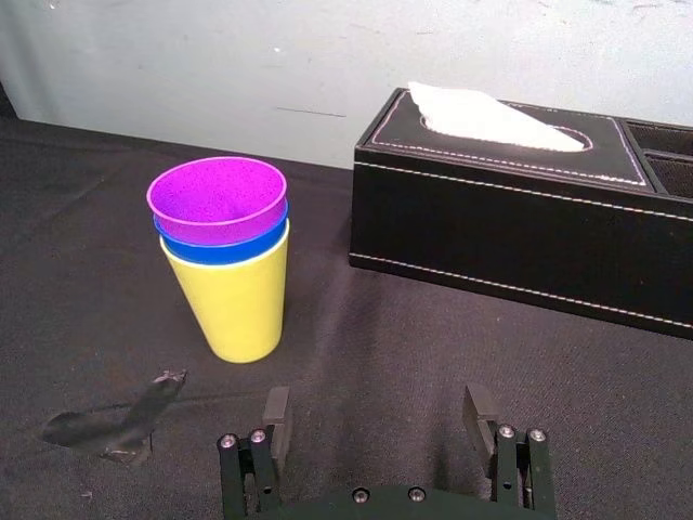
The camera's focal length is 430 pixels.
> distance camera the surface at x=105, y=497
Looks like 0.191m.
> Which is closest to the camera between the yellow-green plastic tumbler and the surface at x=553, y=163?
The yellow-green plastic tumbler is in front.
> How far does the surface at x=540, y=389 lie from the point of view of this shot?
Its depth is about 0.243m.
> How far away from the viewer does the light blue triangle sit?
There isn't a light blue triangle in this view.
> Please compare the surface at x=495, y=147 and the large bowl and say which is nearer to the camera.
I can't tell, because I don't see any large bowl.
